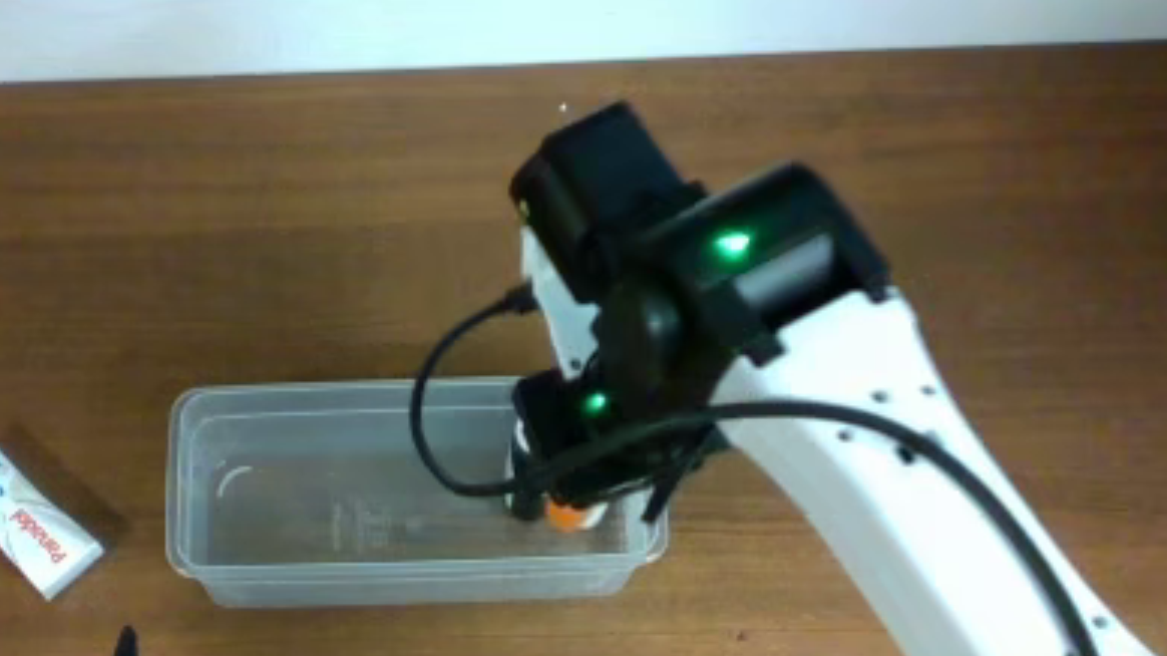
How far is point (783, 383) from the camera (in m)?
0.468
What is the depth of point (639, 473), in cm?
65.2
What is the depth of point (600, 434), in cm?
64.0
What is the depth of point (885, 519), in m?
0.455
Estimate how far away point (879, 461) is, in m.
0.459
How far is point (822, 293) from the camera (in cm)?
47.8
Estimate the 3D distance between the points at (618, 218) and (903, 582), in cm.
18.5
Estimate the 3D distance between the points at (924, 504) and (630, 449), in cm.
19.6
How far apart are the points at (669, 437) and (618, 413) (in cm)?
2.6
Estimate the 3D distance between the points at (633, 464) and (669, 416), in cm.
6.8
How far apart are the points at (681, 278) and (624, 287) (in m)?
0.024
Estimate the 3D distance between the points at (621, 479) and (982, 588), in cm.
22.6
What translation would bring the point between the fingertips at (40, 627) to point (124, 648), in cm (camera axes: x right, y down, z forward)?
5.1, 0.9, -2.0
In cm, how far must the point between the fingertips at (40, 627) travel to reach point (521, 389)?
30.5
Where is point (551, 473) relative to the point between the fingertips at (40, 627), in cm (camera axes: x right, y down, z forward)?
27.1, -8.5, -11.4
